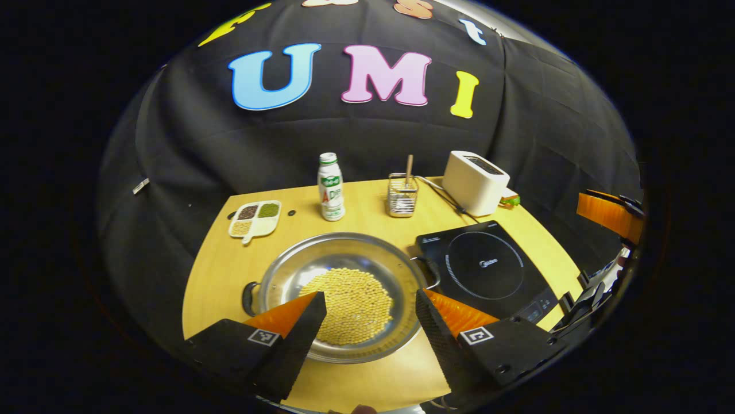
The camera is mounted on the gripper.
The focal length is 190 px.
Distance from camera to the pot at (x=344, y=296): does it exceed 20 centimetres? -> Yes
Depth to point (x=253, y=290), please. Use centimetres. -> 30.1 centimetres
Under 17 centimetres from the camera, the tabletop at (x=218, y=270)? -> No
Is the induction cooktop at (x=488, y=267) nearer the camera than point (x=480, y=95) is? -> Yes
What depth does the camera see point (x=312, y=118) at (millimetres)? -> 573 millimetres
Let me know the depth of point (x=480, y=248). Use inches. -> 13.5 inches
